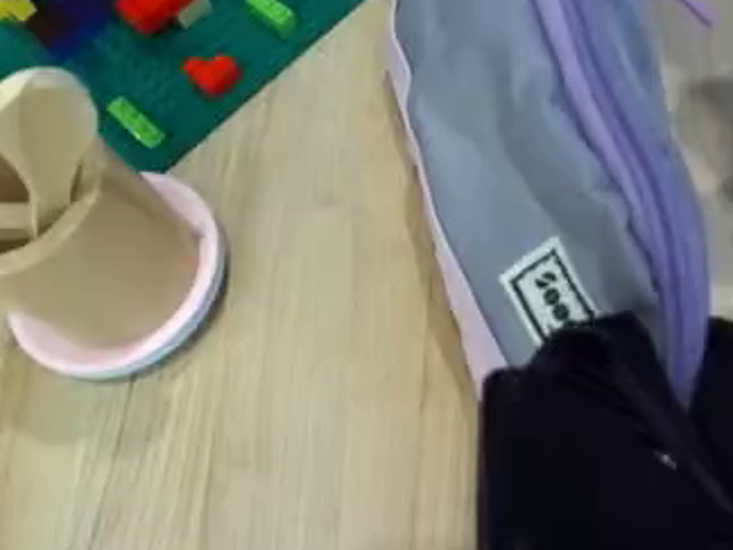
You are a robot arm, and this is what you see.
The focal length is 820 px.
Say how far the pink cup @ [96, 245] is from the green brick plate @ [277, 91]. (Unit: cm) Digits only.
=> 12.1
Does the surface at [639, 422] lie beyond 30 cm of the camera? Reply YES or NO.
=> NO
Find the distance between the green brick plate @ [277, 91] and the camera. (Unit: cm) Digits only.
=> 34.7
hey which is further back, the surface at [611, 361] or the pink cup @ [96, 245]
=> pink cup @ [96, 245]
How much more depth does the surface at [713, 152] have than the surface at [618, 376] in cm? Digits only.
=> 13.7
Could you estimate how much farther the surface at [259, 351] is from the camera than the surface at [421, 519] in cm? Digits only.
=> 3.9
